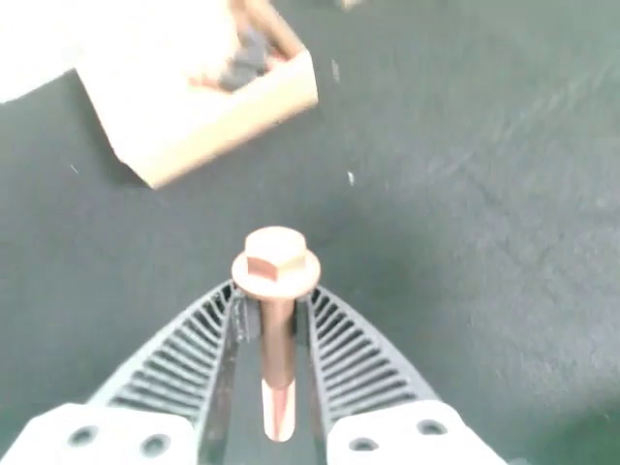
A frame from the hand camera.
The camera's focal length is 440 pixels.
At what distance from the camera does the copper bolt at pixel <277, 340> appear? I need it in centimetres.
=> 13.1 centimetres
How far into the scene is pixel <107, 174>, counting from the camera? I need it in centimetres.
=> 35.4 centimetres
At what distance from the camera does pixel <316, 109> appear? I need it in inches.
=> 13.6 inches
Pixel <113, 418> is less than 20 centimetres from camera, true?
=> yes
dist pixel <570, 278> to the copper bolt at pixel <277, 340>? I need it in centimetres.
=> 21.5 centimetres
